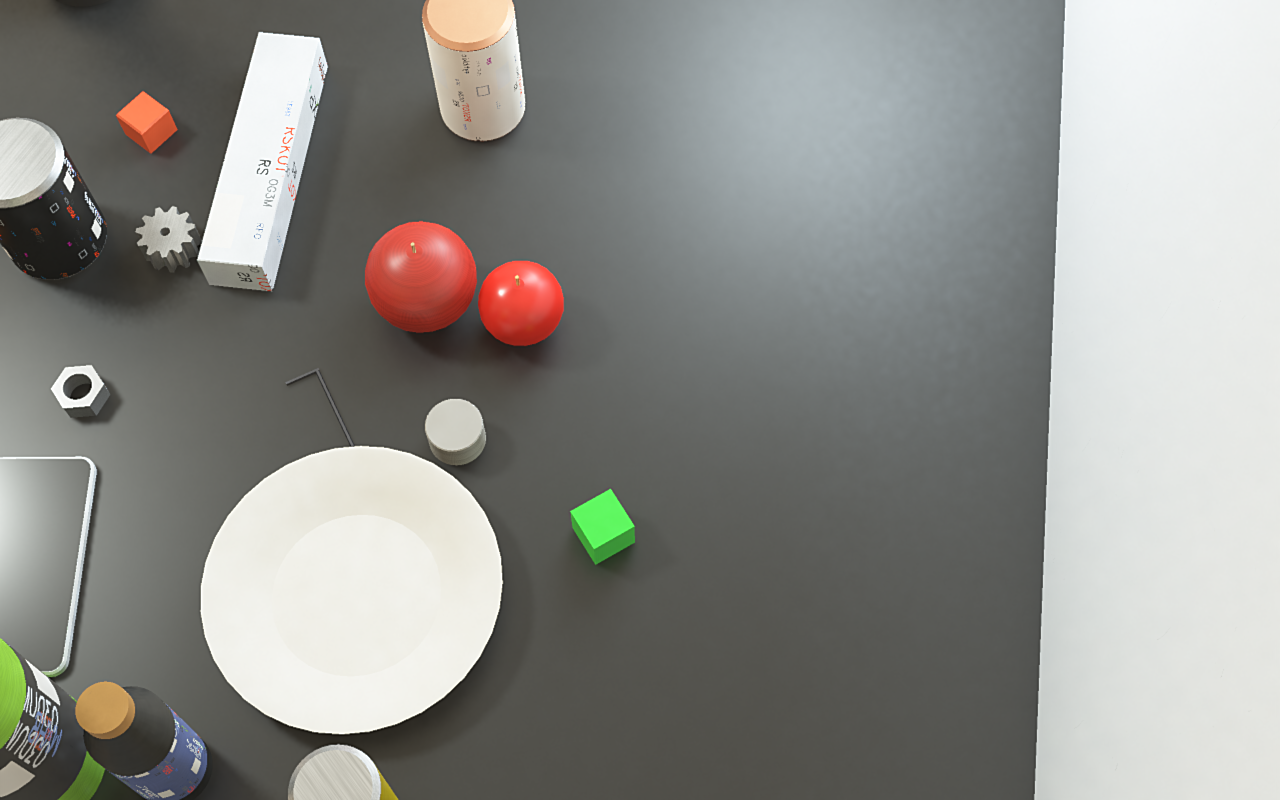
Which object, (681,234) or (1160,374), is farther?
(681,234)

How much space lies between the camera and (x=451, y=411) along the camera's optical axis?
45.93 inches

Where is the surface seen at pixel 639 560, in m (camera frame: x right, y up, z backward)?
(0.000, -0.110, -1.147)

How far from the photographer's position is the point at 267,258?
1.215 m

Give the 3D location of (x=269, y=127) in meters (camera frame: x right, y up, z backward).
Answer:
(-0.278, 0.204, -1.253)

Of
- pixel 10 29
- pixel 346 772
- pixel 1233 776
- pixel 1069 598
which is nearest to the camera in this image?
pixel 1233 776

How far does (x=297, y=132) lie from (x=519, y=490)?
32.8cm

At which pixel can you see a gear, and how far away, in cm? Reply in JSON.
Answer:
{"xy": [168, 239], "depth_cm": 123.1}

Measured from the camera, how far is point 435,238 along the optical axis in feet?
3.853

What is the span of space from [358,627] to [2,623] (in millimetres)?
239

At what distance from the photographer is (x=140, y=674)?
3.660 feet

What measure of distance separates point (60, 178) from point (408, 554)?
1.170ft

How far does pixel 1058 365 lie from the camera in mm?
1179

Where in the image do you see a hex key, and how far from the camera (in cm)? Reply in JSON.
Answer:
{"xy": [329, 398], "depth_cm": 119.7}

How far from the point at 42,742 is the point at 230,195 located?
1.418 feet

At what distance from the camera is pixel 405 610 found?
1.129 meters

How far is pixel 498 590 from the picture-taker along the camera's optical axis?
1.113 meters

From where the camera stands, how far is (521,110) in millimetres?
1288

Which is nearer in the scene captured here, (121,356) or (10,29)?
(121,356)
